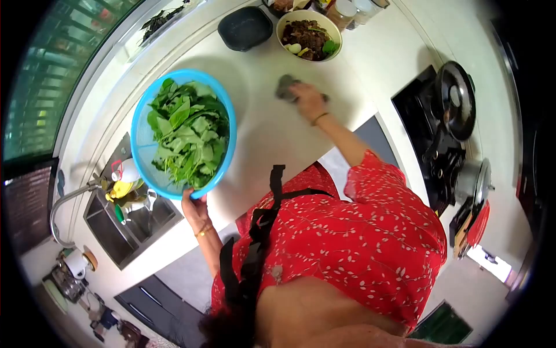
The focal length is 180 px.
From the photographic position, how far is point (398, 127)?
22.33 inches

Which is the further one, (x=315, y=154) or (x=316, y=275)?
(x=315, y=154)

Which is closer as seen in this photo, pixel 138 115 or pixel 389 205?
pixel 389 205

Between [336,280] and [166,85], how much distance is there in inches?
20.98

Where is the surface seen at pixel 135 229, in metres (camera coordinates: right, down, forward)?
(-0.795, 0.374, 0.717)

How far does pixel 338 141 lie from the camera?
417mm

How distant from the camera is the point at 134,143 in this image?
0.397 metres

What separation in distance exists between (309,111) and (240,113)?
0.208 metres

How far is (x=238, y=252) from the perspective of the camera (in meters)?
0.248

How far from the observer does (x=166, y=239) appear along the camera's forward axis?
1.872 feet

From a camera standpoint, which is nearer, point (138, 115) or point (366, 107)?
point (138, 115)

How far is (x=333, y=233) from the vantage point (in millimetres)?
162

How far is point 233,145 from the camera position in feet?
1.287

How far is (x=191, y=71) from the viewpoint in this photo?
1.253ft

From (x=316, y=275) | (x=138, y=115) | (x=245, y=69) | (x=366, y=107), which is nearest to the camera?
(x=316, y=275)

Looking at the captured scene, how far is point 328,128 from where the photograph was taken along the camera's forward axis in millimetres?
432

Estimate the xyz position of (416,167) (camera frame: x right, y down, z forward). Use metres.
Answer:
(0.592, 0.019, 0.583)

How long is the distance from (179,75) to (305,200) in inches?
17.44

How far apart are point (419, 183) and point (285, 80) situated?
0.695m

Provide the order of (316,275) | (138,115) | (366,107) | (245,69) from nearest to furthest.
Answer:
1. (316,275)
2. (138,115)
3. (245,69)
4. (366,107)

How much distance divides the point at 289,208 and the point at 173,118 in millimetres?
369

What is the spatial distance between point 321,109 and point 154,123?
0.482m

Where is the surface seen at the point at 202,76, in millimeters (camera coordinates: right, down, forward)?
(-189, -220, 387)
